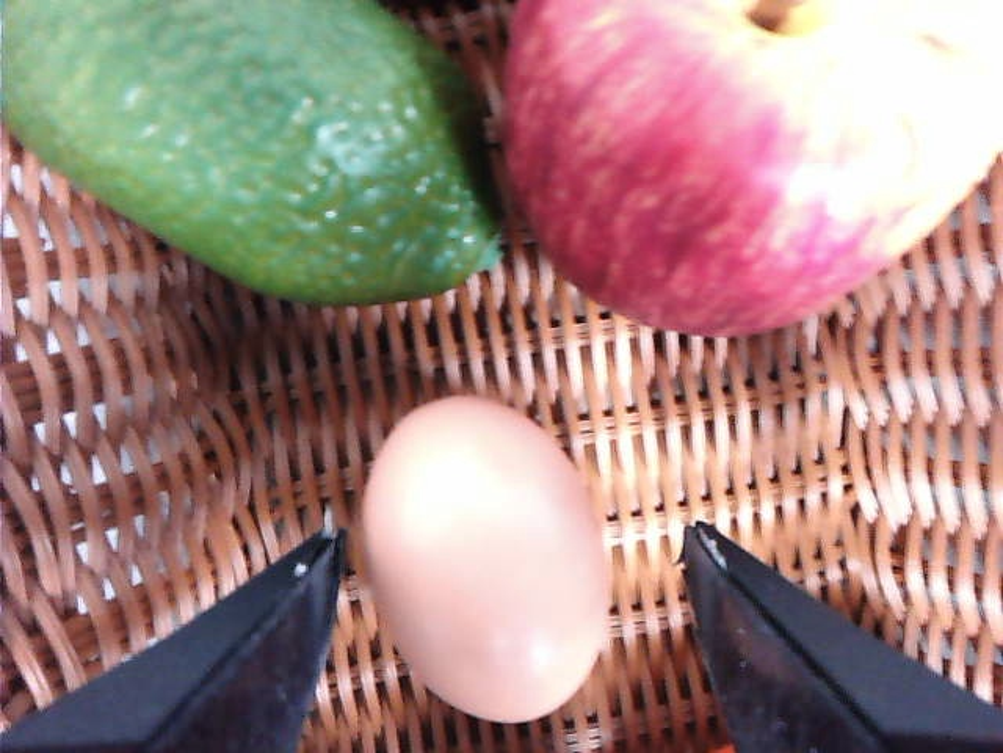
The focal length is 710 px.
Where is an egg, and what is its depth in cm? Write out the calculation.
Location: (486, 556)
Opposite edges: (430, 403), (539, 715)
Span in the image = sqrt((539 - 430)**2 + (715 - 403)**2) = 330 px
Real span ~ 5.9 cm
Depth = focal length * real span / span in the image = 710 * 5.9 / 330 = 12.7 cm
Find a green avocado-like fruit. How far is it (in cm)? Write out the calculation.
Location: (290, 140)
Opposite edges: (35, 152), (485, 152)
Span in the image = 485 - 35 = 450 px
Real span ~ 6.5 cm
Depth = focal length * real span / span in the image = 710 * 6.5 / 450 = 10.3 cm
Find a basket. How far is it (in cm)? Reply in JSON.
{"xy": [196, 419], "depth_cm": 14.3}
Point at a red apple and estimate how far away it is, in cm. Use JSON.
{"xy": [723, 160], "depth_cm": 8.3}
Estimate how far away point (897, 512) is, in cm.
14.9
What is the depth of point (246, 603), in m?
0.096
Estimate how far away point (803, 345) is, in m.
0.156
